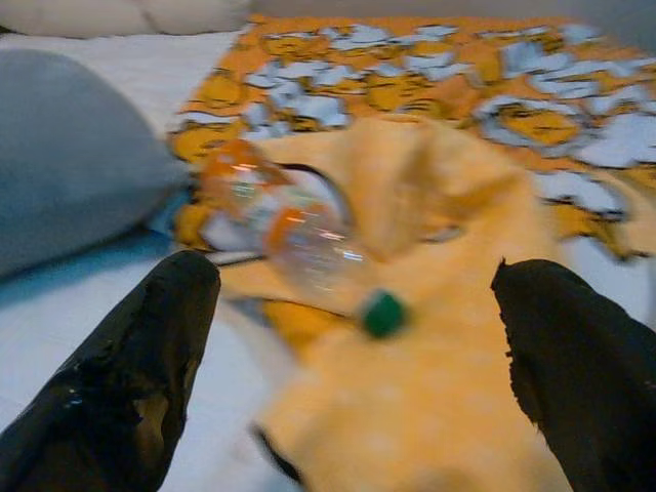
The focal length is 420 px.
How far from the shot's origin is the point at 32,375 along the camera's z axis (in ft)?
0.966

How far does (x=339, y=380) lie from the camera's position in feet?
0.792

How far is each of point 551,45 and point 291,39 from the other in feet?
1.755

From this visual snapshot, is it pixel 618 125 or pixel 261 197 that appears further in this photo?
pixel 618 125

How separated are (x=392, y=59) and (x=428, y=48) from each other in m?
0.110

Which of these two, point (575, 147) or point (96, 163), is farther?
point (575, 147)

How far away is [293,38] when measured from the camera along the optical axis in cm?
92.6

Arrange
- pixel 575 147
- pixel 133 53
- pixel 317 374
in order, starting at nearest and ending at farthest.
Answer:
pixel 317 374, pixel 575 147, pixel 133 53

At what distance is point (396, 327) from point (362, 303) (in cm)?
2.6

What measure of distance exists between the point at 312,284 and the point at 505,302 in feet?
0.634

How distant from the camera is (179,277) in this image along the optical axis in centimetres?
8.2

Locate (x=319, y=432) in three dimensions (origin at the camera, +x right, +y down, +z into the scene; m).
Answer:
(-0.005, 0.101, 0.224)

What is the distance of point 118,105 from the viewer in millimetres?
364

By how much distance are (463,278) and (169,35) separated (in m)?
1.025

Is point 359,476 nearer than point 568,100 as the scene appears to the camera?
Yes

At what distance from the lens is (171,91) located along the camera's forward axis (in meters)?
0.709

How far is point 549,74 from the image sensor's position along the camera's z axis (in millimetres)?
711

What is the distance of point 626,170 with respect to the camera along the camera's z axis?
0.432m

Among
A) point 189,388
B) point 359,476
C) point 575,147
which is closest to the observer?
point 189,388

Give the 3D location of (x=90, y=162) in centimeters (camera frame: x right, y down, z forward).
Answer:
(-18.2, -6.2, 32.2)

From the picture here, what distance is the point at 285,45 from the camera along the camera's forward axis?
88.6 centimetres

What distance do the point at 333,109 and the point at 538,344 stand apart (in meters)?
0.562

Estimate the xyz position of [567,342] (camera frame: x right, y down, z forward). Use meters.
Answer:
(0.042, 0.018, 0.074)
